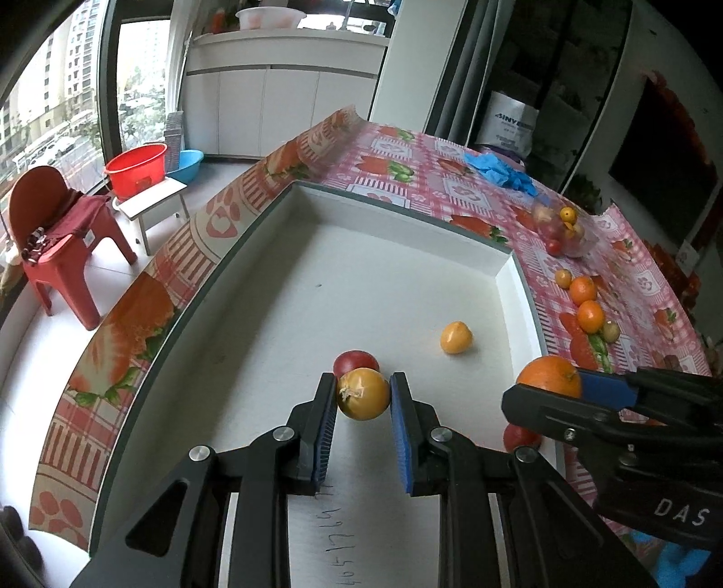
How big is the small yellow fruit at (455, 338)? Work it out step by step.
Physical size: about 1.9 cm
Opposite edges: (448, 324), (462, 351)
Apparent size = sqrt((462 - 448)^2 + (351 - 324)^2) = 30 px
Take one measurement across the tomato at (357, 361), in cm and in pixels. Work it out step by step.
Physical size: about 2.2 cm
Opposite edges: (333, 366), (375, 359)
Apparent size = sqrt((375 - 333)^2 + (366 - 359)^2) = 43 px
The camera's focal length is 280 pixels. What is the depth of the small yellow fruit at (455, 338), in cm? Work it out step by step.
Distance from the camera = focal length * physical size / apparent size = 280 * 1.9 / 30 = 17.7 cm
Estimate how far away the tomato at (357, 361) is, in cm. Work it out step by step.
Distance from the camera = focal length * physical size / apparent size = 280 * 2.2 / 43 = 14.3 cm
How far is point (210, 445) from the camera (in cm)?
10.9
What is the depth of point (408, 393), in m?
0.10
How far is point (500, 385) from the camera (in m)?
0.17
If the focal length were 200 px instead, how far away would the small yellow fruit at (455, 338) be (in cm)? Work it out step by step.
Distance from the camera = focal length * physical size / apparent size = 200 * 1.9 / 30 = 12.7 cm
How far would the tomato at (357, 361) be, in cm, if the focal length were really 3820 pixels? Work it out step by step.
Distance from the camera = focal length * physical size / apparent size = 3820 * 2.2 / 43 = 195.4 cm
